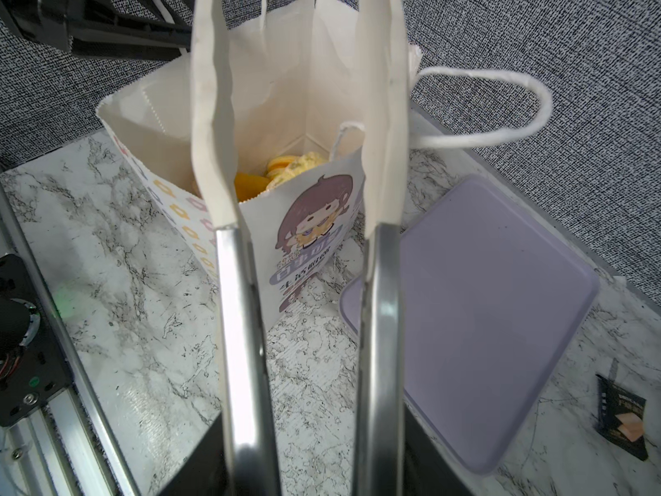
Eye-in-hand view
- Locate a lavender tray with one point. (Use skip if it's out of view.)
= (481, 309)
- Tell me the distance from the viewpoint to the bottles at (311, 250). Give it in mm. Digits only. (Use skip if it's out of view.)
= skip
